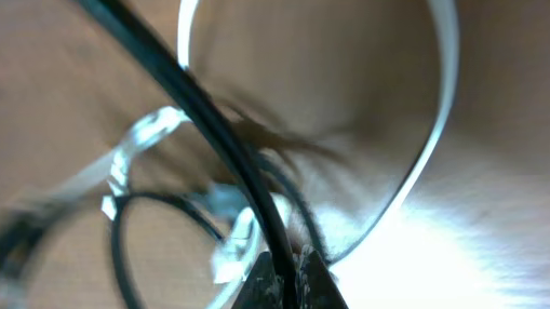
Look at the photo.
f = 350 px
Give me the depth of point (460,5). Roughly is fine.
13 cm

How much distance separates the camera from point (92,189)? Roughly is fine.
21 cm

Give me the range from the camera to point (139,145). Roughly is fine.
19 cm

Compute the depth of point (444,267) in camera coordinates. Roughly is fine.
14 cm

